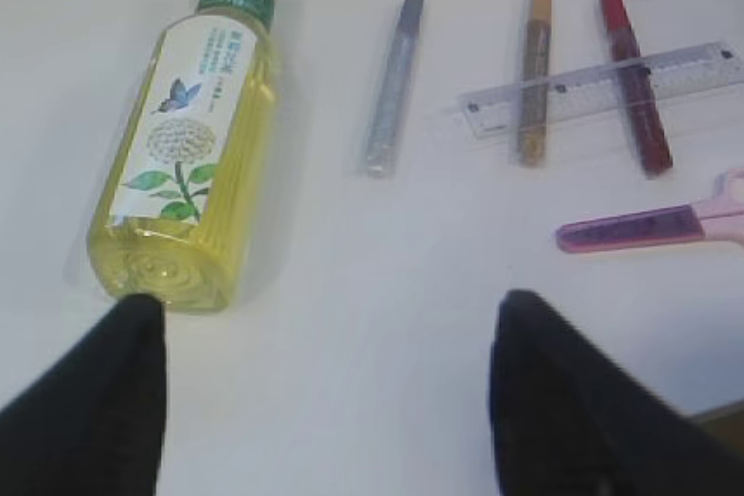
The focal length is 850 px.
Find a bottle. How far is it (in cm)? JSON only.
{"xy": [176, 210], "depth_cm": 34.6}
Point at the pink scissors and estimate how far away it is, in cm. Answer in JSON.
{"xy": [718, 219], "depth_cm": 41.7}
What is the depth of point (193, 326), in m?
0.381
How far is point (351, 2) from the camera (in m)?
0.514
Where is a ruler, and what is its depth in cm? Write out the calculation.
Position in the image: (587, 92)
Edges: (599, 66), (608, 109)
Apparent size = sqrt((608 - 599)**2 + (109 - 66)**2) = 44 px
Actual size ~ 2.5 cm
Depth = focal length * actual size / apparent size = 850 * 2.5 / 44 = 48.3 cm
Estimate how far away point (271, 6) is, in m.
0.461
